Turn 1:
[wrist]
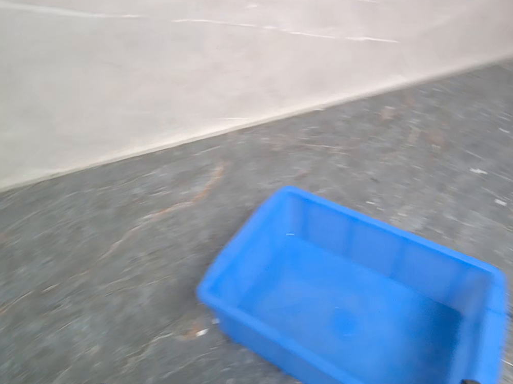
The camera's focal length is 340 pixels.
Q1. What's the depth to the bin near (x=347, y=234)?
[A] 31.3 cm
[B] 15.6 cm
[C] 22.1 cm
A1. A

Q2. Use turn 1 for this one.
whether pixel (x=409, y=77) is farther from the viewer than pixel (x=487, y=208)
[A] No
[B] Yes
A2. B

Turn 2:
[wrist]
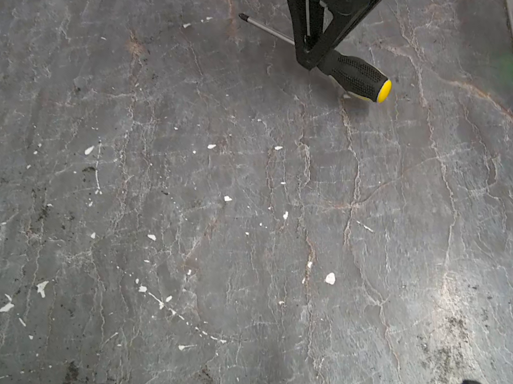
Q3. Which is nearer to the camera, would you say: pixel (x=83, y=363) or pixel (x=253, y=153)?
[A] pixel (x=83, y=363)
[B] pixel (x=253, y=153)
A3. A

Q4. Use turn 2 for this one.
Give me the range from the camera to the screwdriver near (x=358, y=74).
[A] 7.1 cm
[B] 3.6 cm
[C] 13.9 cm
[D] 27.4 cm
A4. D

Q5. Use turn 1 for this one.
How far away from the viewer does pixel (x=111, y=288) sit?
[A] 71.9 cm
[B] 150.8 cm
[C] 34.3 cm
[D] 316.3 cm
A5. C

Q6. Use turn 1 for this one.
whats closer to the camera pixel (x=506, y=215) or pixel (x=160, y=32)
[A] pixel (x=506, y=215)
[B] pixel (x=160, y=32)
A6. A

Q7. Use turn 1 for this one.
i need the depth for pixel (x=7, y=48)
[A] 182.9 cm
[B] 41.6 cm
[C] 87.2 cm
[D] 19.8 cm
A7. B

